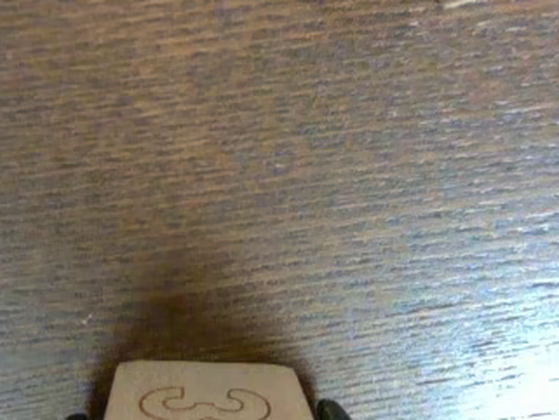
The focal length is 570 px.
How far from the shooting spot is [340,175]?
94 mm

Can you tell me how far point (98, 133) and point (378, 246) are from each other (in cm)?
4.9

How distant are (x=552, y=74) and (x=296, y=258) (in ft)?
0.160

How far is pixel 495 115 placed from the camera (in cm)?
9.6

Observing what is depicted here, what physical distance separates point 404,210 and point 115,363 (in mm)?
55

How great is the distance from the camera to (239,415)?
81 millimetres

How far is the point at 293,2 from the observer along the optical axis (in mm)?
88

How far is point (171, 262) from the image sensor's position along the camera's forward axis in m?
0.092

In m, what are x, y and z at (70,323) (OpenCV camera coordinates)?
(-0.035, 0.019, 0.091)

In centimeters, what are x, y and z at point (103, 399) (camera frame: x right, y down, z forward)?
(-3.1, 3.3, 9.4)

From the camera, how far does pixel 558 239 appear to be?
102 millimetres

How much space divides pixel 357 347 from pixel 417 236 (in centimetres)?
2.1

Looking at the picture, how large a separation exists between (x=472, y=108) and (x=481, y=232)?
0.020 meters

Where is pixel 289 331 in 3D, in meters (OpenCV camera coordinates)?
(0.002, 0.021, 0.097)

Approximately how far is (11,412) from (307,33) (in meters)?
0.081

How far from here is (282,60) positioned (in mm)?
90

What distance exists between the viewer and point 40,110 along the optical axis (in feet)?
0.278

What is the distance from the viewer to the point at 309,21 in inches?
3.51
